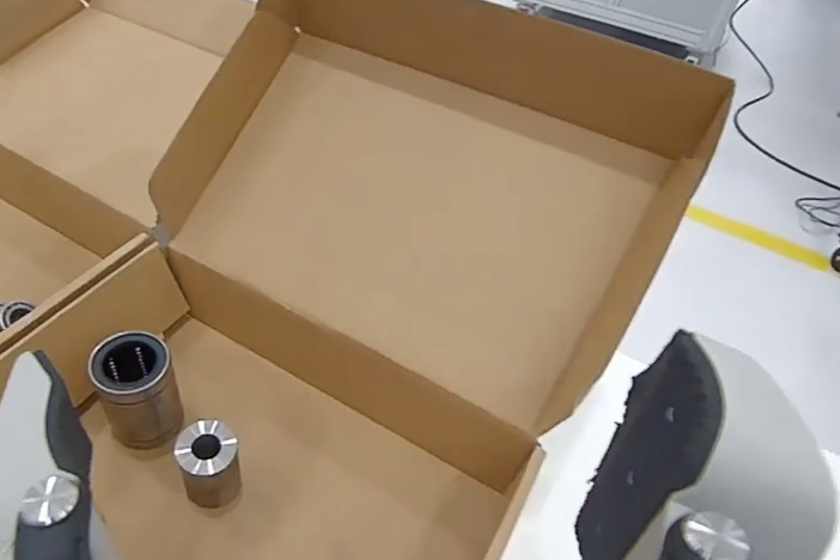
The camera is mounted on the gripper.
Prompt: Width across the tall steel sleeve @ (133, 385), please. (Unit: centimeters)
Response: 4.5

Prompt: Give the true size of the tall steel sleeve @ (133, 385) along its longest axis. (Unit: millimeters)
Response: 82

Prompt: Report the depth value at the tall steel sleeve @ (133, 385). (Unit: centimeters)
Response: 35.2

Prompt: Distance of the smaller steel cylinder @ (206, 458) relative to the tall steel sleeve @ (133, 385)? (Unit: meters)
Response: 0.066

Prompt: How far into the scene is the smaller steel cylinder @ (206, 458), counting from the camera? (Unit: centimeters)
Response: 36.9

